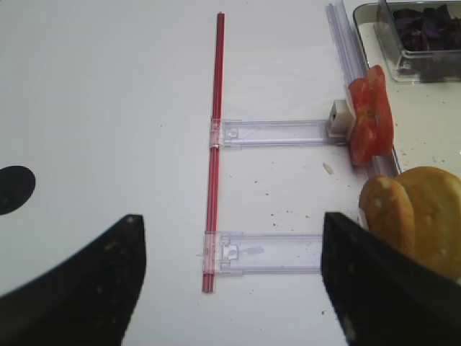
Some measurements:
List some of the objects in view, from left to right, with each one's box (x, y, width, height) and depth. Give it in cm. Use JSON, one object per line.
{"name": "black round disc", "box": [0, 166, 35, 49], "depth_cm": 38.5}
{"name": "dark red rod", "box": [202, 12, 23, 281], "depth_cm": 31.7}
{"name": "clear plastic rail", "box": [203, 233, 119, 42], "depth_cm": 33.0}
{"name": "clear plastic rail", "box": [210, 120, 136, 28], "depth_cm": 40.7}
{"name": "red tomato slice", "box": [349, 119, 28, 47], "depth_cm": 34.2}
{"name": "red tomato slice", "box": [349, 79, 23, 41], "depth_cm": 36.1}
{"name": "metal tray", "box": [355, 0, 106, 83], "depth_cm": 42.3}
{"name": "white cutting board", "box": [358, 23, 103, 154], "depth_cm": 40.5}
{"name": "bread bun", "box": [359, 175, 57, 80], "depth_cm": 26.3}
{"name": "red tomato slice", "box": [374, 93, 19, 63], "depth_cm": 33.0}
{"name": "purple leafy vegetable", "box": [393, 5, 68, 47], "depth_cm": 42.8}
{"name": "bread bun", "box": [395, 167, 66, 113], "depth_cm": 27.0}

